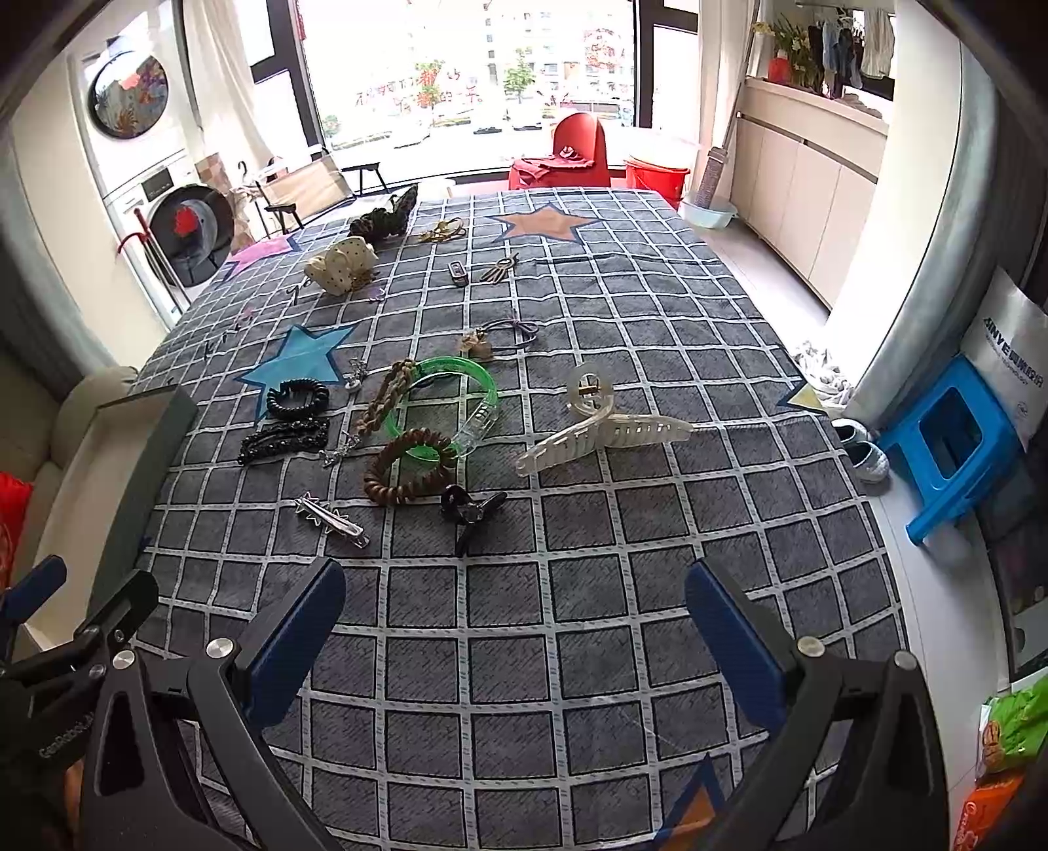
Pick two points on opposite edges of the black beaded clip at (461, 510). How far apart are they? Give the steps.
True span: about 2.4 cm
Edge pixels: (441, 495), (479, 523)
Span in pixels = sqrt((479 - 441)^2 + (523 - 495)^2) = 47 px
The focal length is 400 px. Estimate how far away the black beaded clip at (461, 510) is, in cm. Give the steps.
Distance = focal length * true span / span in pixels = 400 * 2.4 / 47 = 20.4 cm
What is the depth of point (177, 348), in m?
0.39
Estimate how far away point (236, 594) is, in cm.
19.7
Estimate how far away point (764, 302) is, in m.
1.23
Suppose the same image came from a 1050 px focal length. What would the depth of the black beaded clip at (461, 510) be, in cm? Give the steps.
Distance = focal length * true span / span in pixels = 1050 * 2.4 / 47 = 53.6 cm
